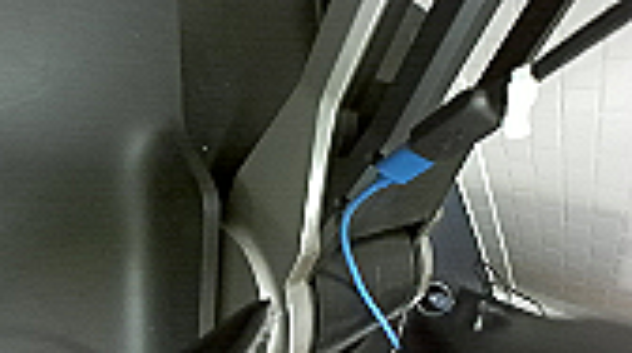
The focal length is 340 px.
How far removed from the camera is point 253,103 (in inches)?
12.44

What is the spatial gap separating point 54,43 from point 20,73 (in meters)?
0.025

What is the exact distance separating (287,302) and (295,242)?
35mm

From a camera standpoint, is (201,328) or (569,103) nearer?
(201,328)

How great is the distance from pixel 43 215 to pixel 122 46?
4.34 inches

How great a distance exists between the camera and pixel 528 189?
96.9 centimetres

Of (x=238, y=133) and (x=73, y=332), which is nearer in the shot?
(x=73, y=332)

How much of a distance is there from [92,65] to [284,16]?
0.208 m

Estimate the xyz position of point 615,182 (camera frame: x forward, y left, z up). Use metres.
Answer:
(0.787, -0.712, 0.009)

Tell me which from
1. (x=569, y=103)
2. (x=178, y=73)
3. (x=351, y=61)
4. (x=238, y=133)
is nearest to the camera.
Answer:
(x=351, y=61)

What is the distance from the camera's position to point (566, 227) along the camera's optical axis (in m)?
1.002

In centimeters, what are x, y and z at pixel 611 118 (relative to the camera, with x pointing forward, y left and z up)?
(67.8, -60.6, 13.7)

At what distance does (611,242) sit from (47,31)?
127.6 cm

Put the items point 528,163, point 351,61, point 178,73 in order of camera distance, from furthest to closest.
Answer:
1. point 528,163
2. point 178,73
3. point 351,61

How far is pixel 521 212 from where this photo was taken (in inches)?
41.97

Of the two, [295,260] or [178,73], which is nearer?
[295,260]

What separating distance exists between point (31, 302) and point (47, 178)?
0.219 feet

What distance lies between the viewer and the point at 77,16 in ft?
0.633

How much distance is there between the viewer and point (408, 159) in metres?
0.128

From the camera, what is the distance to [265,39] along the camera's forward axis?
32.9cm

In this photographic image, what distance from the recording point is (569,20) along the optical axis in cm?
59.0

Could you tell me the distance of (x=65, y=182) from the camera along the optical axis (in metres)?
0.188

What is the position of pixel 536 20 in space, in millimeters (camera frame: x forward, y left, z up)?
(196, -131, 97)
